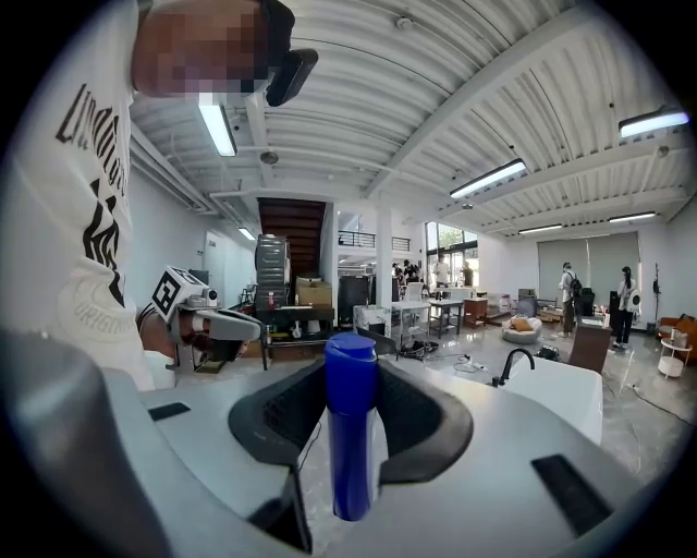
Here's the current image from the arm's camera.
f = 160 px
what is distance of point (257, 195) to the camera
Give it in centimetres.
238.5 centimetres or so.
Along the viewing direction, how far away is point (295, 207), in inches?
Estimated at 120.6 inches.
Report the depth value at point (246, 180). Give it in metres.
2.209 metres, roughly.
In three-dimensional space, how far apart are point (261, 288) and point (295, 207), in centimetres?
Best guess: 171.5 centimetres.
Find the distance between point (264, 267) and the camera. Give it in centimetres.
Around 252.9 centimetres.
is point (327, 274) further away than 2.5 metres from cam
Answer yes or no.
Yes.
